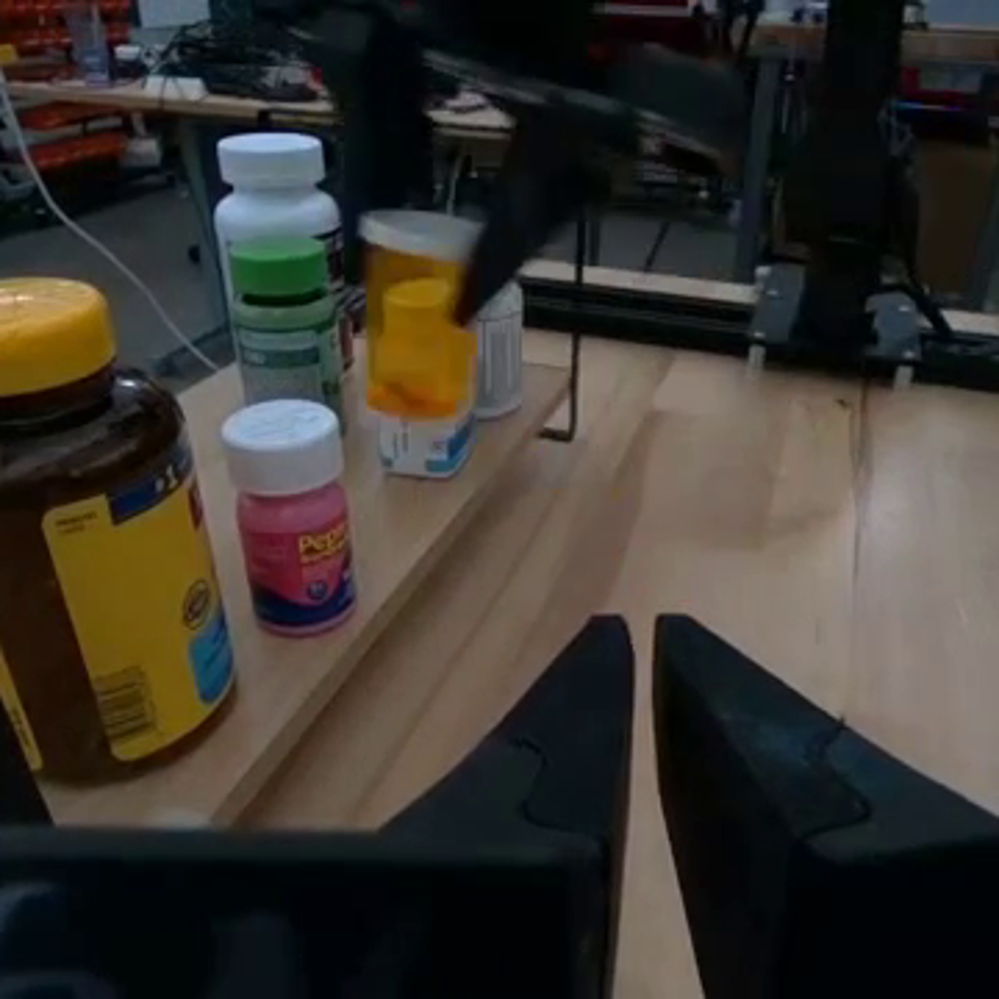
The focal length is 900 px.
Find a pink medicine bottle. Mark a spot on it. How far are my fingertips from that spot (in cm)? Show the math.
Where the fingertips would meet: pixel (655, 665), depth: about 11.0 cm
Pink medicine bottle: pixel (278, 434), depth: about 29.2 cm
Forward = object depth - fingertip depth = 29.2 - 11.0 = 18.2 cm
Right of the fingertips: about -10.6 cm
Down from the fingertips: about -4.3 cm
Distance = sqrt(forward^2 + right^2 + down^2) = sqrt(18.2^2 + (-10.6)^2 + (-4.3)^2) = 21.5 cm
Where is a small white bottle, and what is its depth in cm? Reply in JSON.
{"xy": [273, 162], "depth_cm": 44.1}
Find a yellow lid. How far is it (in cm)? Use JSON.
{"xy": [1, 337], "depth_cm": 20.8}
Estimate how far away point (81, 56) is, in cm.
230.2
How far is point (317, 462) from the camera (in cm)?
29.7
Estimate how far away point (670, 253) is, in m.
3.18
